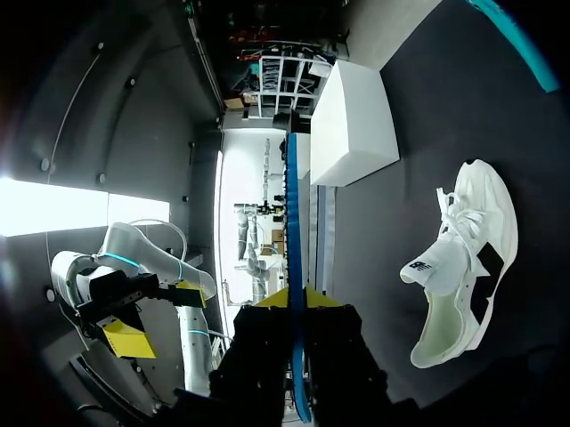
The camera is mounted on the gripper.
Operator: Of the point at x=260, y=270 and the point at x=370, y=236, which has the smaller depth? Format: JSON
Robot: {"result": "point at x=370, y=236"}
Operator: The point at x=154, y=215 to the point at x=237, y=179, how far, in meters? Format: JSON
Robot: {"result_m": 2.85}
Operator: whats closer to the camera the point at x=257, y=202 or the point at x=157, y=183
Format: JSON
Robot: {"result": "point at x=157, y=183"}
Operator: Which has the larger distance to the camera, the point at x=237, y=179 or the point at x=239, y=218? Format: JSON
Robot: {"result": "point at x=237, y=179"}
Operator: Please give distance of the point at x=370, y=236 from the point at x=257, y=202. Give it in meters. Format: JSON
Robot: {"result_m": 4.10}
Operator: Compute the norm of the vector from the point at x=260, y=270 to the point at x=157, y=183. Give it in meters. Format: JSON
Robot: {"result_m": 2.96}
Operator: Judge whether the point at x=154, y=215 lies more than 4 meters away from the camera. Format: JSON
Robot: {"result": false}
